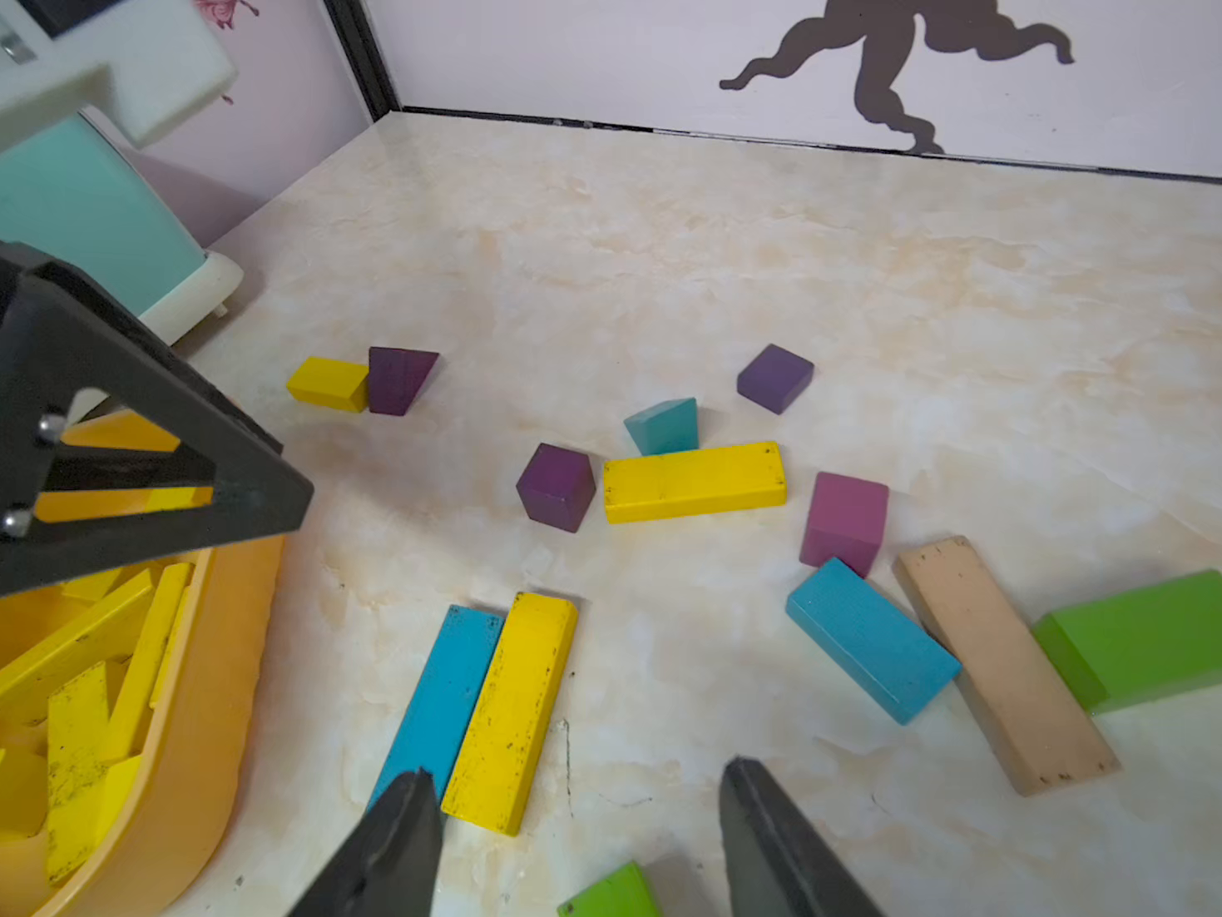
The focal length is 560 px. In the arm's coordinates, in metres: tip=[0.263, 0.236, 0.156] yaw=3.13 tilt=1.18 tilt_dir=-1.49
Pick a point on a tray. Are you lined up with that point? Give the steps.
Tray: at (190, 734)
Going straight down, the gripper lands at: (650, 892)
Error right in the picture ≈ -0.175 m
Error up in the picture ≈ 0.047 m
Picture right, in the arm's axes = (cos(yaw), sin(yaw)) = (cos(3.13), sin(3.13)) = (-1.000, 0.012)
Picture up, in the arm's axes = (-sin(yaw), cos(yaw)) = (-0.012, -1.000)
Move = error right * picture right + error up * picture up = -0.175 * (-1.000, 0.012) + 0.047 * (-0.012, -1.000) = (0.174, -0.049) m
Target = tip + move = (0.263, 0.236) + (0.174, -0.049) = (0.437, 0.187) m
Distance to move = sqrt(0.174^2 + (-0.049)^2) = 0.181 m
Lined up (within 0.02 m)? 0.181 >= 0.02, so no
